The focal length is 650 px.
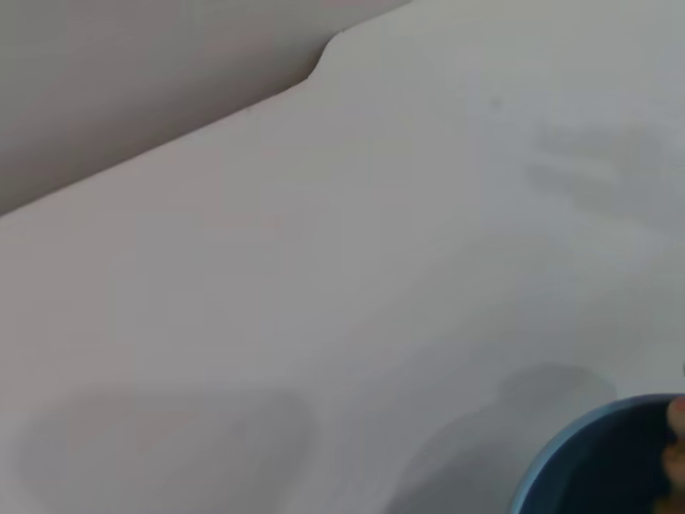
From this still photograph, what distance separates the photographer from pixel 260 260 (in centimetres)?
30.1

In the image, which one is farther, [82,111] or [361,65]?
[361,65]

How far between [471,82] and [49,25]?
0.776 ft

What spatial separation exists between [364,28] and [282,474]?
0.931 ft

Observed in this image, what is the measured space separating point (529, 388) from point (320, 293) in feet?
0.33

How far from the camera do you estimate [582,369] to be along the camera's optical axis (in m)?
0.29

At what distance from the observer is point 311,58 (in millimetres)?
404

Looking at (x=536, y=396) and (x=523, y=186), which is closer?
(x=536, y=396)

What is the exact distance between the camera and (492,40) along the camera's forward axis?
1.392 ft

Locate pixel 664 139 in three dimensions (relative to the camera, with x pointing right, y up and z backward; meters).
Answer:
(0.193, 0.071, -0.388)

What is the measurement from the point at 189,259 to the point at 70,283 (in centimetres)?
5.1

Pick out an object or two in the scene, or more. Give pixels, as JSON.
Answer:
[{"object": "bowl", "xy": [599, 462]}, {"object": "bread", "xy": [674, 451]}]

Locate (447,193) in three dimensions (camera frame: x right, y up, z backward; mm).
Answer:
(59, 35, -342)

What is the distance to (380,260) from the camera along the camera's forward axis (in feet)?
1.02

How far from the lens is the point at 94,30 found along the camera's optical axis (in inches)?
11.22

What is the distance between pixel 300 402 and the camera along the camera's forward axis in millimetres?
264

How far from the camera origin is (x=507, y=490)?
25.5cm
